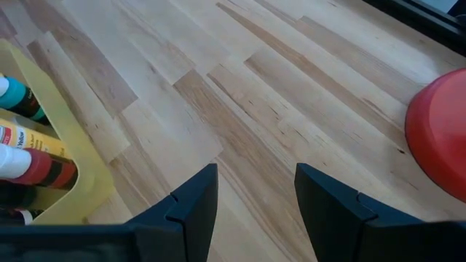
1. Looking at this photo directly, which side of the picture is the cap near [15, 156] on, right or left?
Left.
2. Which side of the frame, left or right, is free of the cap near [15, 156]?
Right.
